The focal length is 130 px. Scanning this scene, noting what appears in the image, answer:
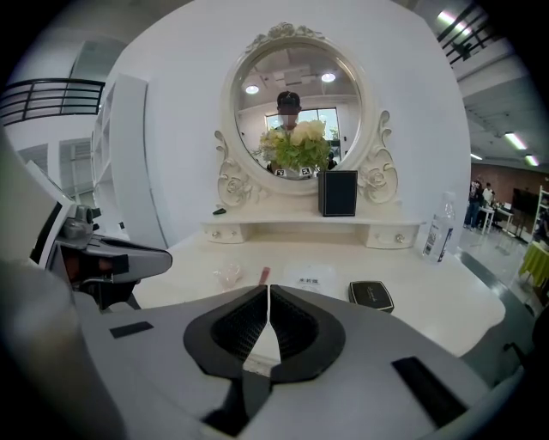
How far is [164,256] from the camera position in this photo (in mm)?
121

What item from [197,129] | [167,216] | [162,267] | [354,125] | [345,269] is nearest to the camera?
[162,267]

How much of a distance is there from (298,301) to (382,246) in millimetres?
366

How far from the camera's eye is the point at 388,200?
0.35m

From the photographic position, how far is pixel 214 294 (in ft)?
0.75

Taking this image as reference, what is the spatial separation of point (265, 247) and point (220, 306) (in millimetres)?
327

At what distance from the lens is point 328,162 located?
0.35 meters

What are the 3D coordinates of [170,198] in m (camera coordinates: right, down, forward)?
(-0.630, -0.138, 0.671)

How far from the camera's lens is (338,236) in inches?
16.14

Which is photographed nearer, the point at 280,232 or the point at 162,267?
the point at 162,267

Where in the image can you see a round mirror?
(298, 113)

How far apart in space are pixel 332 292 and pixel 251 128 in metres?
0.56

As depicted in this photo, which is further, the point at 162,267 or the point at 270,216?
the point at 270,216

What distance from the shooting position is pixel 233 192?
482mm

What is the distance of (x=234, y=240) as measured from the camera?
42.9 cm

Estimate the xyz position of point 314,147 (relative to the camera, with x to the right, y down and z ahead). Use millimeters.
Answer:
(103, -183, 288)

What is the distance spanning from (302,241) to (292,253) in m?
0.07

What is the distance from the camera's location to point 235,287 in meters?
0.24

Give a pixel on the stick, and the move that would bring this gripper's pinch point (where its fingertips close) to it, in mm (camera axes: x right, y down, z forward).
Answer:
(263,273), offset (-14, 66, 176)
